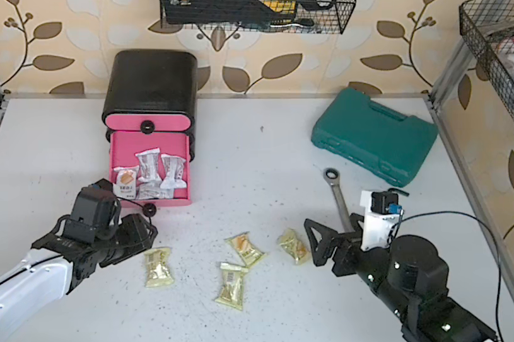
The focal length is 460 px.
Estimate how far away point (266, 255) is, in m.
0.935
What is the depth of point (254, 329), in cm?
85.9
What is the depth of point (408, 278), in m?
0.603
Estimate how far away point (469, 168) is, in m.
1.140
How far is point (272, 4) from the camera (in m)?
0.848
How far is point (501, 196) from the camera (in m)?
1.023
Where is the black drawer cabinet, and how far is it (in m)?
(157, 90), 1.013 m
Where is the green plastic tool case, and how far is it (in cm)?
(393, 143), 109.2 cm
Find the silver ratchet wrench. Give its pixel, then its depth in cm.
(331, 175), 106.6 cm
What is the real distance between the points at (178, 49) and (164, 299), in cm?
59.2
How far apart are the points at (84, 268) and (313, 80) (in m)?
0.821
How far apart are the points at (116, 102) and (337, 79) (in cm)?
59.8
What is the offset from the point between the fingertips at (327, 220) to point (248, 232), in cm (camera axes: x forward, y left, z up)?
16.8, 11.5, -5.4
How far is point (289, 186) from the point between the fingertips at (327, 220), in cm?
24.6
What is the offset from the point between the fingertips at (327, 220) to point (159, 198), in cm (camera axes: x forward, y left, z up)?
15.9, 30.2, 1.9
